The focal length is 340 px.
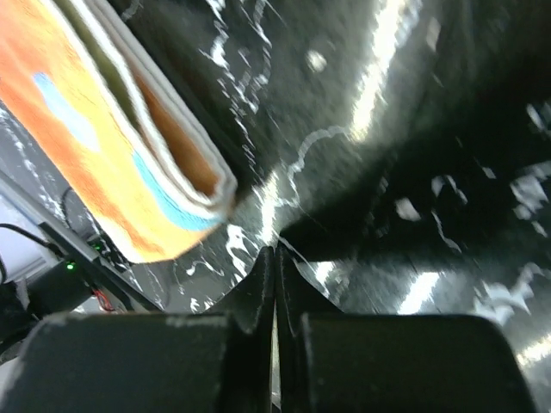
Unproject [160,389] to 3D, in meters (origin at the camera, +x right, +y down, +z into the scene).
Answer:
(-0.010, 0.016, 0.029)

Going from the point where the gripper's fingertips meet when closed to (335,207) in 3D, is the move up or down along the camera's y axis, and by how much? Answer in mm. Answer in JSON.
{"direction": "up", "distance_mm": 20}

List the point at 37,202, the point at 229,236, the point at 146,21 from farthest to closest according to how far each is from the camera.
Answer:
1. the point at 37,202
2. the point at 229,236
3. the point at 146,21

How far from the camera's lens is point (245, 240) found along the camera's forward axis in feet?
0.537

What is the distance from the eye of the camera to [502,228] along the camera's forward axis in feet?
0.274

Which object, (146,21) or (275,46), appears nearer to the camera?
(275,46)

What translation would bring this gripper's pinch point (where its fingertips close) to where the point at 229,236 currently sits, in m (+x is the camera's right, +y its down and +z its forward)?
(-0.023, -0.006, 0.022)

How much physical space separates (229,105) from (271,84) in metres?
0.022

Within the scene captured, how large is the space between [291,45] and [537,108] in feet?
0.195

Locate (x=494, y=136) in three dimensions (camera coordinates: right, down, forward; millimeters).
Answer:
(47, -16, 73)

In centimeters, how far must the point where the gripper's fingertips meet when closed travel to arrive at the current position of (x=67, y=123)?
13.2

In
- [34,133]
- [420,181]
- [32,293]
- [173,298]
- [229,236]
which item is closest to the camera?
[420,181]

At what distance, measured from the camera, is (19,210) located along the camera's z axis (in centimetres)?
55.2

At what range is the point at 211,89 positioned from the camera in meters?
0.120

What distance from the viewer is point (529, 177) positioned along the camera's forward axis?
74mm

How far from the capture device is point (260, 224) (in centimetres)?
14.8

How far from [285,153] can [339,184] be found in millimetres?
22

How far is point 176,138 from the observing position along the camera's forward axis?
0.405ft

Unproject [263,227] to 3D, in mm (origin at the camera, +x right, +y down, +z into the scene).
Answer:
(-7, 8, 148)

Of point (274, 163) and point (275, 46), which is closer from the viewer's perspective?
point (275, 46)

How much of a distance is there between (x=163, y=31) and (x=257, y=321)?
10.5cm

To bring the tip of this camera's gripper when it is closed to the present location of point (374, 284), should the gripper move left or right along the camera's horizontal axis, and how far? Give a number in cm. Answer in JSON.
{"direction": "right", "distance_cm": 3.7}

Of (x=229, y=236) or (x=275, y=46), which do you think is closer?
(x=275, y=46)

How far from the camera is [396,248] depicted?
0.356ft

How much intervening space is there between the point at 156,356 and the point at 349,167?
0.083m

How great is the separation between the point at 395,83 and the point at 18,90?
0.210 metres

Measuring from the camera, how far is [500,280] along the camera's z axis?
0.092 metres
